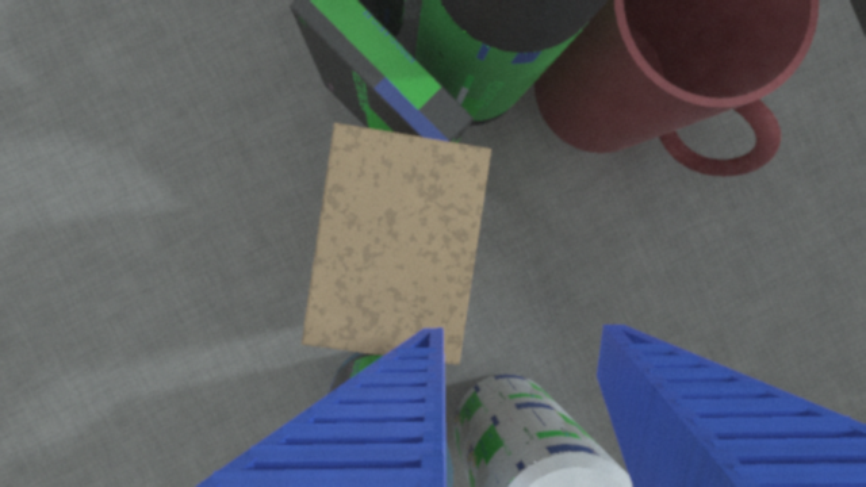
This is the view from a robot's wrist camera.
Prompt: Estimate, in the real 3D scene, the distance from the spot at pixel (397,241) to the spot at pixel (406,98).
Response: About 3 inches

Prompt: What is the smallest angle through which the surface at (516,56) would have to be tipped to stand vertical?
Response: About 0°

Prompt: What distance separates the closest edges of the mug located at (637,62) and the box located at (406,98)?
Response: About 3 inches

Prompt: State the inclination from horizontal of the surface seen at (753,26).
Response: About 90°

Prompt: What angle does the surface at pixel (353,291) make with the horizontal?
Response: About 0°

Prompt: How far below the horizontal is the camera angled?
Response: About 85°

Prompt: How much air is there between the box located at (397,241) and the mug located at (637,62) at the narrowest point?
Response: About 3 inches

